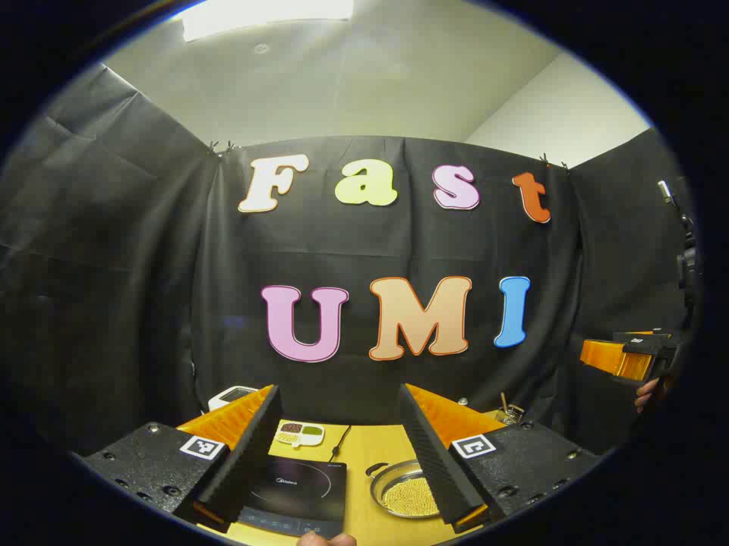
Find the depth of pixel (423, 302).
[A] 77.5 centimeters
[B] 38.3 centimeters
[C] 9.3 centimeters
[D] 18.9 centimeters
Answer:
[A] 77.5 centimeters
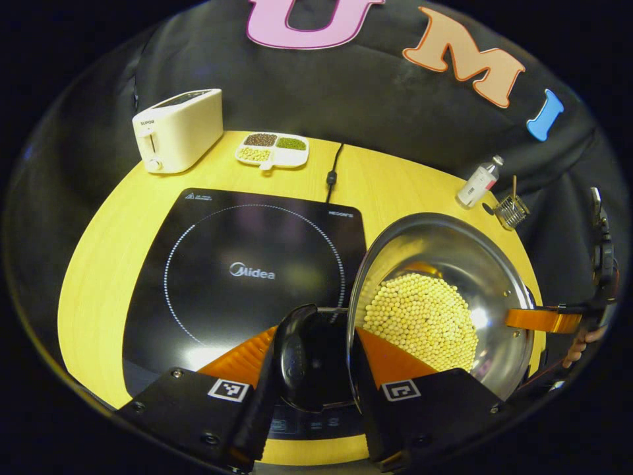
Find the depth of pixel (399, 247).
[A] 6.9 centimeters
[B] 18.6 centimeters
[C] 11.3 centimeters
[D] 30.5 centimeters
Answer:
[B] 18.6 centimeters
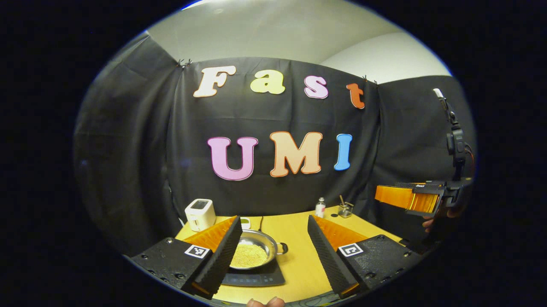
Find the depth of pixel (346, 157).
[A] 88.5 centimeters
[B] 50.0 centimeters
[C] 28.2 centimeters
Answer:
[A] 88.5 centimeters
